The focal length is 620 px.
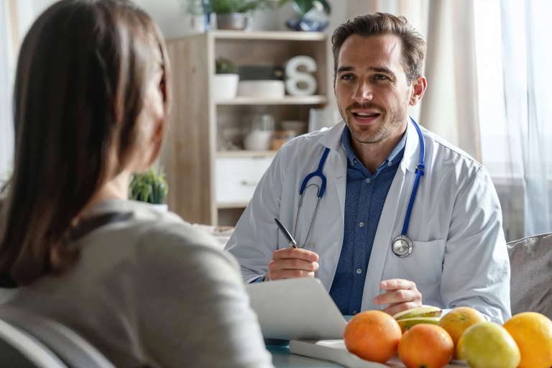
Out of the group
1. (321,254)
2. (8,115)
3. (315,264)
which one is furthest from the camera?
(8,115)

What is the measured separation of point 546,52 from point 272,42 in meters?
2.40

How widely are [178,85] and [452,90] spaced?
1.96 meters

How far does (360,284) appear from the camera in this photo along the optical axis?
1695 mm

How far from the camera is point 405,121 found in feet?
6.07

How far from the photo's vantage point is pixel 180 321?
0.58 metres

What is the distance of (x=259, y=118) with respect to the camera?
4.12m

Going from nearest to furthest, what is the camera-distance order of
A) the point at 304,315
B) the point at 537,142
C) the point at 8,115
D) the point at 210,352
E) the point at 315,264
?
the point at 210,352 < the point at 304,315 < the point at 315,264 < the point at 537,142 < the point at 8,115

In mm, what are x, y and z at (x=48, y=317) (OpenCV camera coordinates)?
(-229, 134, 620)

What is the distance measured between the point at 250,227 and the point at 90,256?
124 cm

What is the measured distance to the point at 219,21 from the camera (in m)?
3.94

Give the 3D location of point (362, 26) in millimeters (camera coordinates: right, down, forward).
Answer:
(263, -477, 1873)

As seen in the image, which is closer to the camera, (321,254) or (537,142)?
(321,254)

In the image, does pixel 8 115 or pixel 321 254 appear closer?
pixel 321 254

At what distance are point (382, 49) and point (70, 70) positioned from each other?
1.35m

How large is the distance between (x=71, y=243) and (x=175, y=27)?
3822 mm

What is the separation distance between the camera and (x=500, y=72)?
253 cm

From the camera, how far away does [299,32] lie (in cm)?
407

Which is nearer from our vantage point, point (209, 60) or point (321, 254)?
point (321, 254)

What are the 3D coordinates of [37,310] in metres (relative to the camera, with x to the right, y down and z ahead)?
(-0.24, 0.13, 0.63)

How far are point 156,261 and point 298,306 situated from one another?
456 mm

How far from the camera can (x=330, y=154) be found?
1.87 meters

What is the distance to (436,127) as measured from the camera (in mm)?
2900
